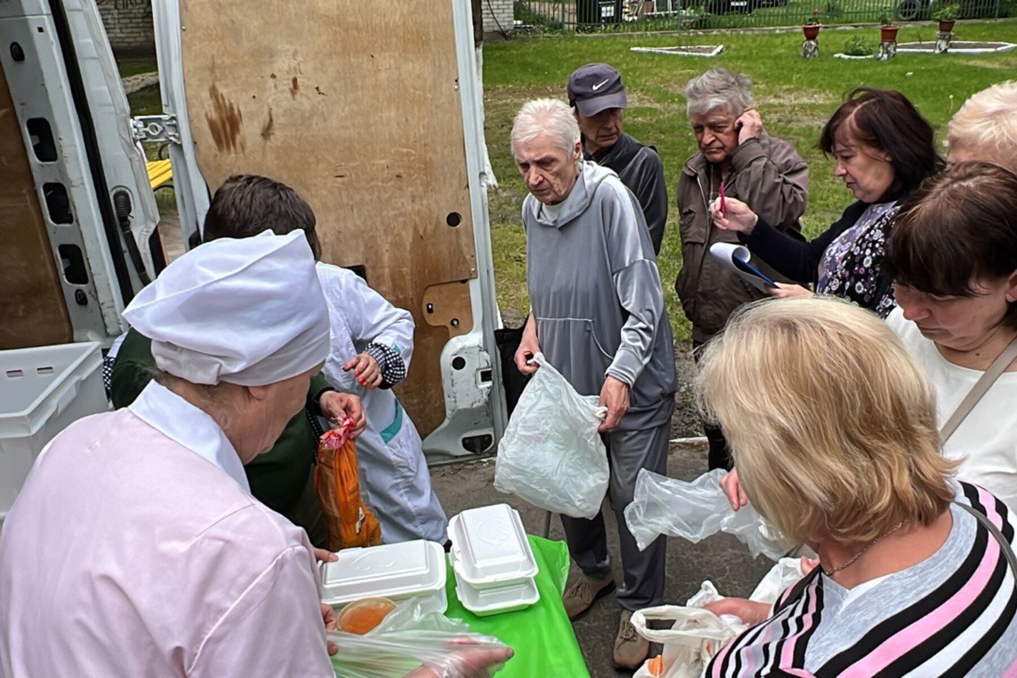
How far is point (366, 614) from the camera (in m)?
1.750
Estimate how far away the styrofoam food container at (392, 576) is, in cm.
185.1
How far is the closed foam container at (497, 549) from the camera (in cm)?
189.1
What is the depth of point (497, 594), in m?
1.808
